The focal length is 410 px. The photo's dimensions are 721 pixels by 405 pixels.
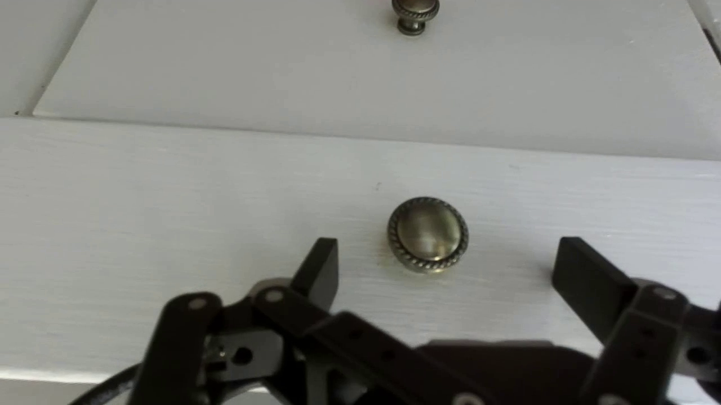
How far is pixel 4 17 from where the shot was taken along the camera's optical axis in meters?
0.261

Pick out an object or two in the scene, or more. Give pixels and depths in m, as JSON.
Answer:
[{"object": "round brass knob", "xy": [428, 232], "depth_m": 0.174}]

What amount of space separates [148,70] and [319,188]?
0.394 ft

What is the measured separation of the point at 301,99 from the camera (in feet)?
0.741

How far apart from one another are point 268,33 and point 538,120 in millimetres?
166

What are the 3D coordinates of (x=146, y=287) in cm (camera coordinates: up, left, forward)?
(-3.6, 9.2, 17.6)

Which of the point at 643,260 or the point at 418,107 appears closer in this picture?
the point at 643,260

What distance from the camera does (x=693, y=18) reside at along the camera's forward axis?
287 mm

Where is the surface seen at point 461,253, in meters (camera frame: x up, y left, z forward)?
(-0.021, -0.041, 0.174)

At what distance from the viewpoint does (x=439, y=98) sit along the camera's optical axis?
23.3cm

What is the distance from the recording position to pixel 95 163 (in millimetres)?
204

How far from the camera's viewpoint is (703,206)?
0.659 feet

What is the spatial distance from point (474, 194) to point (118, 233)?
167mm

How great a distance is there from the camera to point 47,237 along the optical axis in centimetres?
18.5

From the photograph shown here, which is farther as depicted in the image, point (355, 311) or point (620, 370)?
point (355, 311)

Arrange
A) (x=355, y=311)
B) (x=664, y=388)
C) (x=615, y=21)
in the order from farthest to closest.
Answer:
(x=615, y=21), (x=355, y=311), (x=664, y=388)

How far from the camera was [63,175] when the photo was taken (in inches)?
7.86

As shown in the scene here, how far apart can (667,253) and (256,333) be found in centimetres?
18.6
